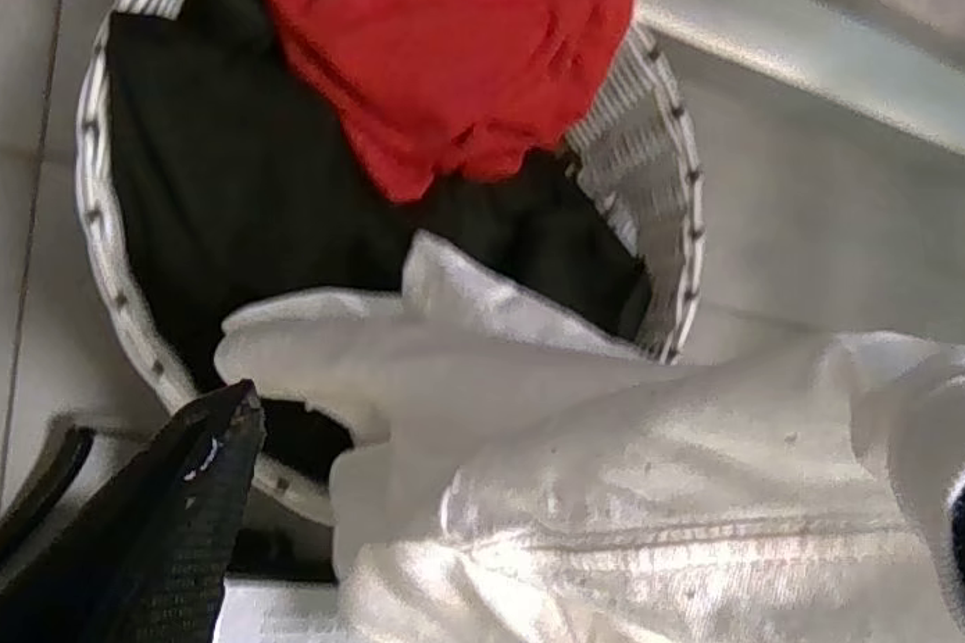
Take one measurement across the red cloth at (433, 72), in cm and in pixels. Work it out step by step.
Physical size ≈ 17.3 cm
Edges: (296, 72), (606, 72)
Size in the image = 606 - 296 = 310 px
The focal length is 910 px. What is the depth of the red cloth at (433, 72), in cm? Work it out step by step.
Depth = focal length · physical size / size in the image = 910 · 17.3 / 310 = 50.8 cm
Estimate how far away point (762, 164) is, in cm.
109.4
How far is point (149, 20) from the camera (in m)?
0.44
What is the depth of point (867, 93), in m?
1.00
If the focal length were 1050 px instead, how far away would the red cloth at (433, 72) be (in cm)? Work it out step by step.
Depth = focal length · physical size / size in the image = 1050 · 17.3 / 310 = 58.6 cm
